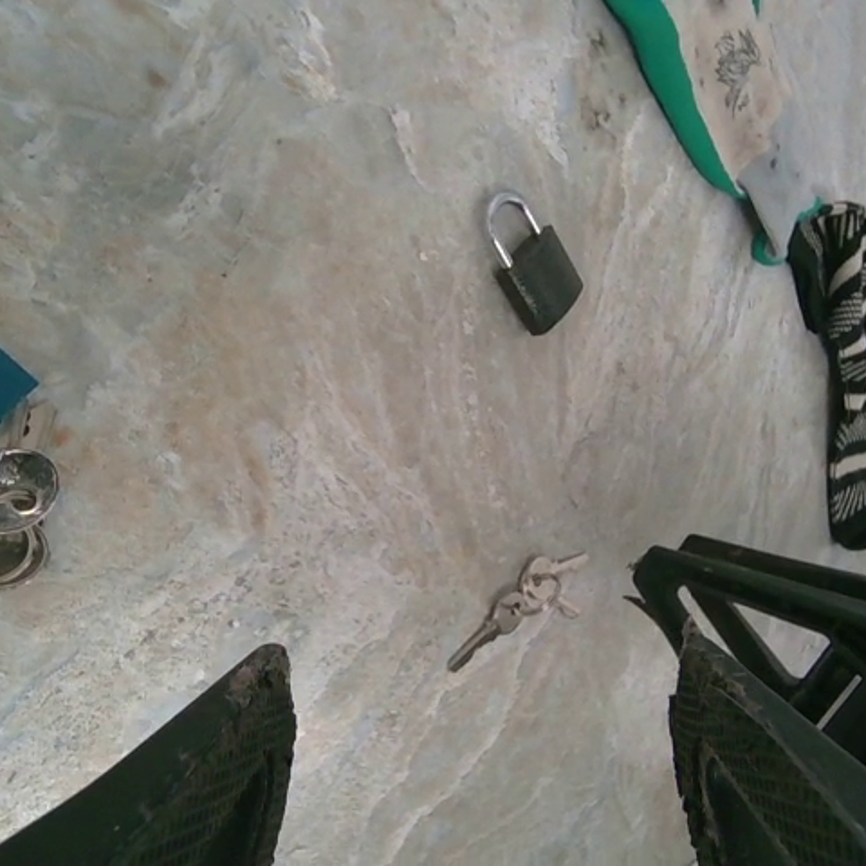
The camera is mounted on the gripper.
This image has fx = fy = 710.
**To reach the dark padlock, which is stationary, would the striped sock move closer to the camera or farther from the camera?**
closer

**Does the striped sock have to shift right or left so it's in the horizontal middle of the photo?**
left

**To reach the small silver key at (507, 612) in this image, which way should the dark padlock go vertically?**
down

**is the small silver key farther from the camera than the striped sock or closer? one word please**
closer

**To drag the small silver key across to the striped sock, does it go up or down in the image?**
up

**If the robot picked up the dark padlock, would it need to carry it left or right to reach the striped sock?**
right

